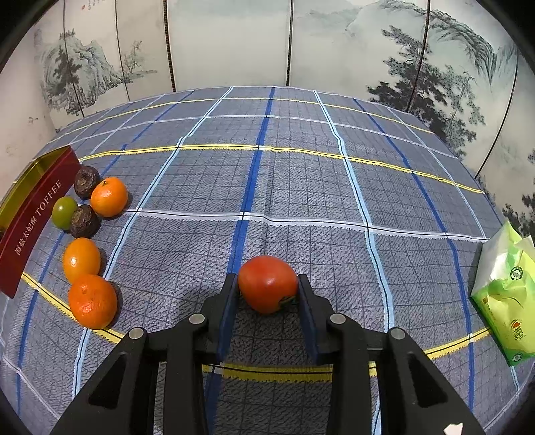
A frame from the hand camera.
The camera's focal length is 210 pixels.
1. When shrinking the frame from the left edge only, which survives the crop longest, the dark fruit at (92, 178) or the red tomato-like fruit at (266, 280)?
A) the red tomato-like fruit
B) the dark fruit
A
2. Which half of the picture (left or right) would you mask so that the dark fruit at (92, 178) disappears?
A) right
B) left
B
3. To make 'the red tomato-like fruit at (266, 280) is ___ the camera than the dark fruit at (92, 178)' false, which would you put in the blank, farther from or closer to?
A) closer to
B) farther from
B
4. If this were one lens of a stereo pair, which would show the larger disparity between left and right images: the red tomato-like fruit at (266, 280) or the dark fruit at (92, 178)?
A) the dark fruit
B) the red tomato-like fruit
B
